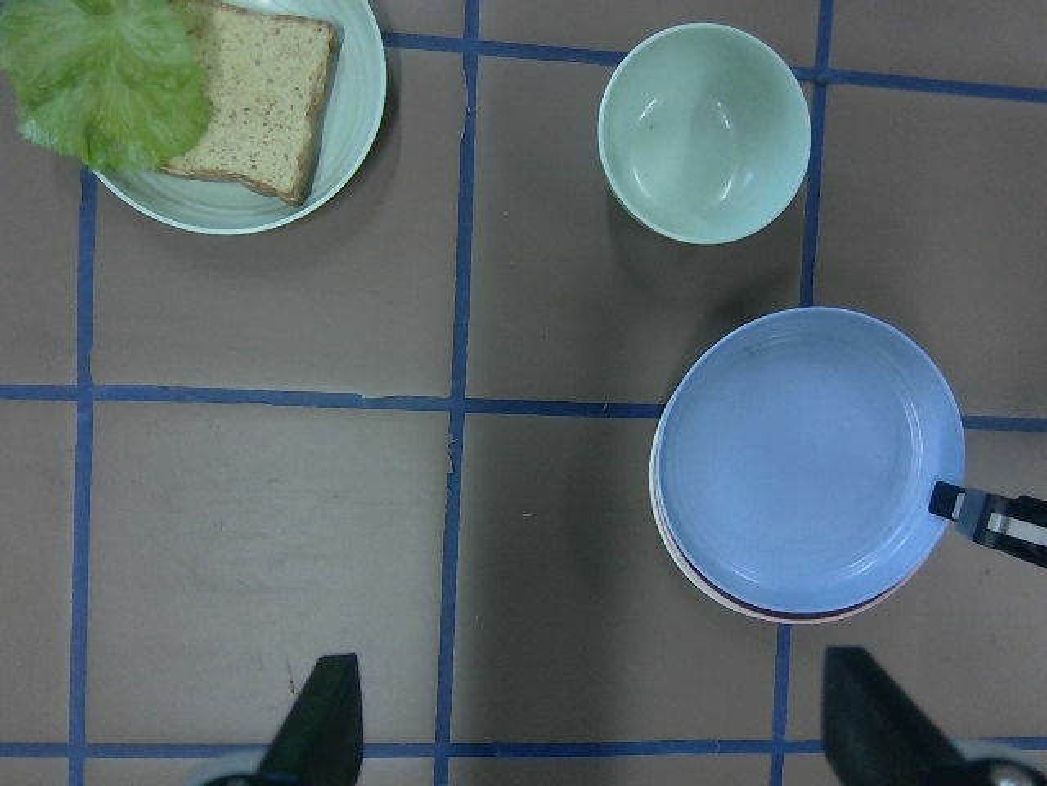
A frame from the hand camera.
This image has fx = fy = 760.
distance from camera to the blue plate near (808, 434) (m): 0.533
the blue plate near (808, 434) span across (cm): 20.5
